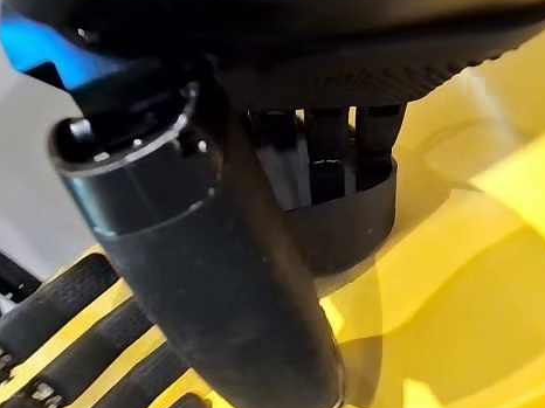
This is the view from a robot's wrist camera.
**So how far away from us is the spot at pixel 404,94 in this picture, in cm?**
6.6 cm.

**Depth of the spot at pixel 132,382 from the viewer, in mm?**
143 mm.

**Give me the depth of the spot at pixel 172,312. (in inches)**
2.4 in.

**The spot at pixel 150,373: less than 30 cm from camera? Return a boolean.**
True

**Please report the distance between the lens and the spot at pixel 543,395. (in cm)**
8.2 cm.

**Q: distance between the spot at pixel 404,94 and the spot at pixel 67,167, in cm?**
5.7 cm.

